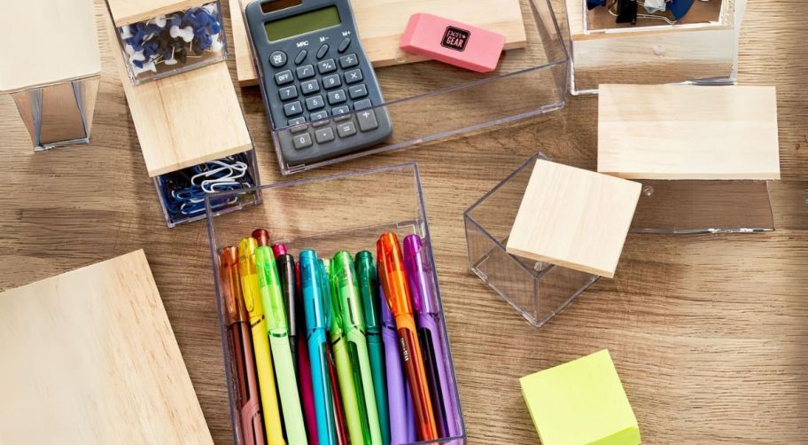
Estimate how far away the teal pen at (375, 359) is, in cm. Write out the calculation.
Edge pixels: (361, 250), (390, 440)
Real span parallel to the image plane: about 15.9 cm
Apparent span = sqrt((390 - 361)^2 + (440 - 250)^2) = 192 px
Focal length: about 1030 px
Depth = focal length * real span / apparent span = 1030 * 15.9 / 192 = 85.3 cm
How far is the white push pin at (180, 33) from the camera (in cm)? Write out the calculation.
Edge pixels: (169, 33), (194, 34)
Real span parallel to the image plane: about 2.2 cm
Apparent span = sqrt((194 - 169)^2 + (34 - 33)^2) = 25 px
Depth = focal length * real span / apparent span = 1030 * 2.2 / 25 = 90.6 cm
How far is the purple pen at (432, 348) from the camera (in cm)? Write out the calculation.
Edge pixels: (411, 234), (452, 437)
Real span parallel to the image plane: about 17.1 cm
Apparent span = sqrt((452 - 411)^2 + (437 - 234)^2) = 207 px
Depth = focal length * real span / apparent span = 1030 * 17.1 / 207 = 85.1 cm
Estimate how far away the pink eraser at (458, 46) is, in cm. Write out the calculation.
Edge pixels: (404, 28), (500, 56)
Real span parallel to the image plane: about 9.4 cm
Apparent span = sqrt((500 - 404)^2 + (56 - 28)^2) = 100 px
Depth = focal length * real span / apparent span = 1030 * 9.4 / 100 = 96.8 cm
